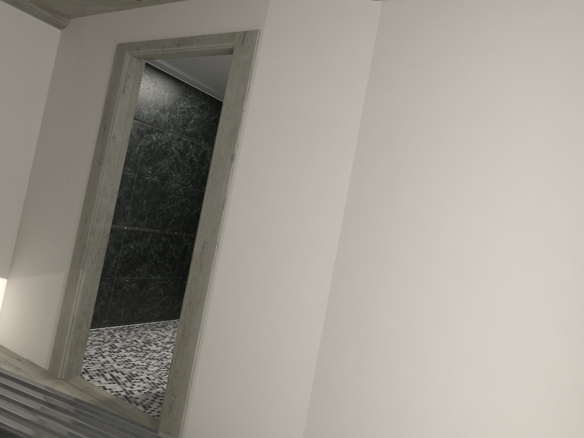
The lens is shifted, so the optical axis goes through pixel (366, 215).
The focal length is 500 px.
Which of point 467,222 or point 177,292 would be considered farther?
point 177,292

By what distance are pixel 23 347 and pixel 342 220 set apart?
3.02 metres

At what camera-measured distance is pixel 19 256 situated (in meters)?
4.15

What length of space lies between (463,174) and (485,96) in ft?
1.27

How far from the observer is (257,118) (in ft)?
9.73

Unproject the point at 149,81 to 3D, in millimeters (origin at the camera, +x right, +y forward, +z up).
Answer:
(-2290, 5249, 1412)

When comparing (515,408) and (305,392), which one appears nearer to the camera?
(515,408)

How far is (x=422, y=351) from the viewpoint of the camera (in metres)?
2.35

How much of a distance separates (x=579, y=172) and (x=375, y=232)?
3.31 feet

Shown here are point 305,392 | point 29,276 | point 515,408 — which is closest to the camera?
point 515,408

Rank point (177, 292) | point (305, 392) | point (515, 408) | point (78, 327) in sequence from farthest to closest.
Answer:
point (177, 292) → point (78, 327) → point (305, 392) → point (515, 408)

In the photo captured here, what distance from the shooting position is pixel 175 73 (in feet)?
17.8

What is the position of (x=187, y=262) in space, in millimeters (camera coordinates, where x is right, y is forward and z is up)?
(-2228, 6187, -581)

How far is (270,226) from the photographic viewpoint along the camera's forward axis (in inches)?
112

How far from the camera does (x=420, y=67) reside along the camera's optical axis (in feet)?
8.45

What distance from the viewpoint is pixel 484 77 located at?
2.38 meters

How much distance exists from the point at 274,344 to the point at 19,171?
297 cm

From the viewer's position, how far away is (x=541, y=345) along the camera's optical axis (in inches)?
82.2

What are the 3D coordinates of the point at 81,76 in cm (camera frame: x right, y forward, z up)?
(-231, 404, 113)

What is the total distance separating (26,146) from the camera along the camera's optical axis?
13.7ft

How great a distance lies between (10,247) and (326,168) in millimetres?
3152

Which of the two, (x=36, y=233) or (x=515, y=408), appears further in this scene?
(x=36, y=233)

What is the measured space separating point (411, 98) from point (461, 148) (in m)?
0.40
